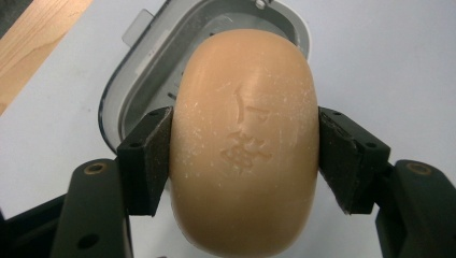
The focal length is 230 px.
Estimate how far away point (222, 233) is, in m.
0.082
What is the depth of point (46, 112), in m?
0.180
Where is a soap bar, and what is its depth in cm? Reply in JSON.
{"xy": [244, 153], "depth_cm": 7.9}
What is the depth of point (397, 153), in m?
0.173
